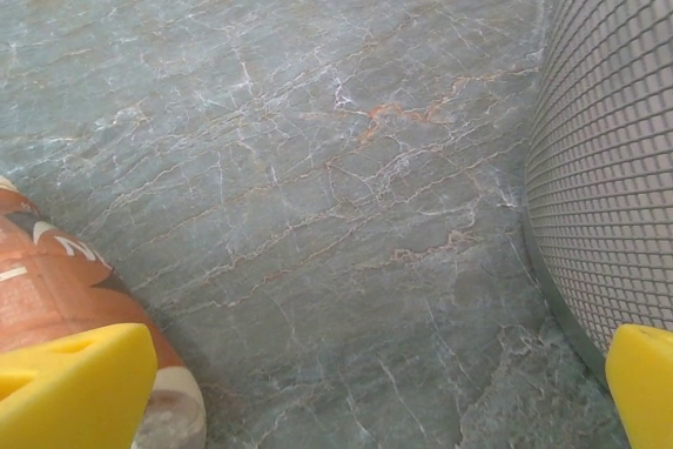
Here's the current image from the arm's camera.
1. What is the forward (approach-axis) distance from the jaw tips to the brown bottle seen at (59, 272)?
About 0.035 m.
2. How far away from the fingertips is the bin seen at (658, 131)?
About 0.070 m.
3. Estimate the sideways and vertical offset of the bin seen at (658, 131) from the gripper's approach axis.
Right: 0.055 m, up: 0.040 m.
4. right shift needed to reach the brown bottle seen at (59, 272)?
No.
